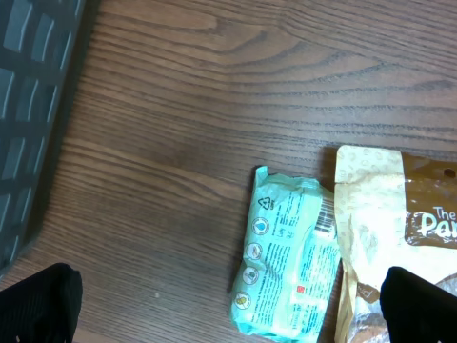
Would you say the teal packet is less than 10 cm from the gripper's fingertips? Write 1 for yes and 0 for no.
0
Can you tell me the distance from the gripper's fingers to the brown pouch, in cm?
16.9 cm
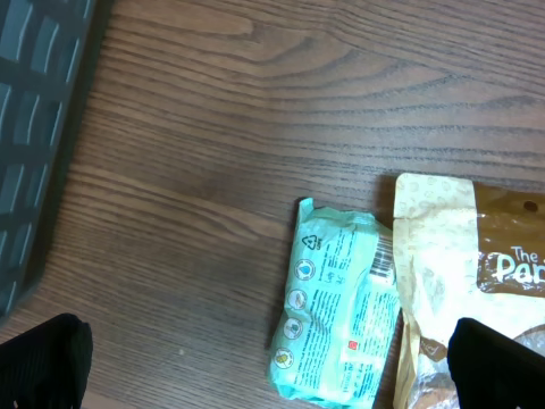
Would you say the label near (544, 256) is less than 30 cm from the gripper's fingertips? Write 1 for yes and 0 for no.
1
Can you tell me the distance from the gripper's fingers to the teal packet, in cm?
14.5 cm
